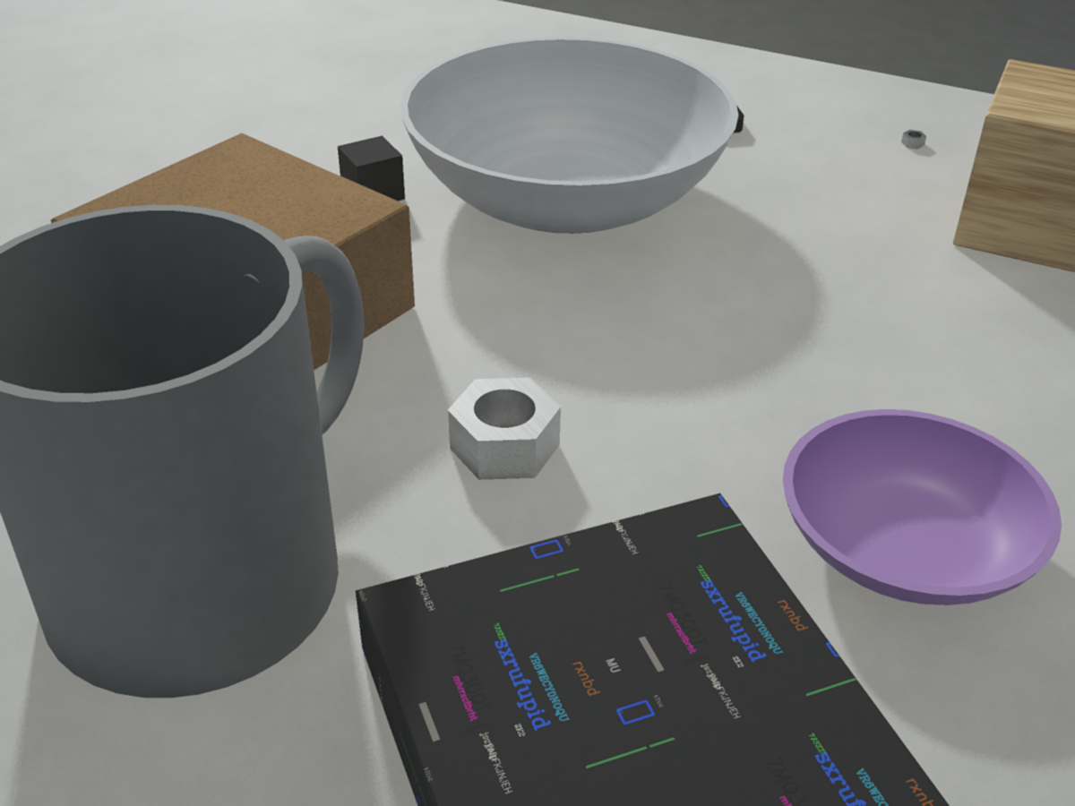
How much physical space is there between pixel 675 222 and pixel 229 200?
0.623 feet

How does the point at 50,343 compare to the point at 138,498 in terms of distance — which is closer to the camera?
the point at 138,498

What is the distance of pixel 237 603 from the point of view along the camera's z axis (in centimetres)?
32.1

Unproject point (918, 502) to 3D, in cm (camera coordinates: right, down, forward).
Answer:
(12.1, 3.2, 39.1)

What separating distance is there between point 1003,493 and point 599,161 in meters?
0.258

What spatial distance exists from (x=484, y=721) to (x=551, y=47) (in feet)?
1.215

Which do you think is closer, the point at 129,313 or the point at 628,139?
the point at 129,313

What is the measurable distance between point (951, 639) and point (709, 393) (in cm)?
12.6

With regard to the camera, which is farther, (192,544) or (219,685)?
(219,685)

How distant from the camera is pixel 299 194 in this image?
0.456 metres

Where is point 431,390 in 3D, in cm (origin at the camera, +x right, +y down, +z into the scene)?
(-3.8, -0.5, 44.0)

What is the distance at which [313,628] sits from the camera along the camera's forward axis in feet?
1.155

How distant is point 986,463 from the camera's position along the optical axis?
39.0 cm

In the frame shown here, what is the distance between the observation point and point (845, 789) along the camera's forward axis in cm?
28.5

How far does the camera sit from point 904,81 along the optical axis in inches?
25.53

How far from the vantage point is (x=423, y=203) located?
1.781ft

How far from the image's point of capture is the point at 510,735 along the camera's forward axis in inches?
11.61
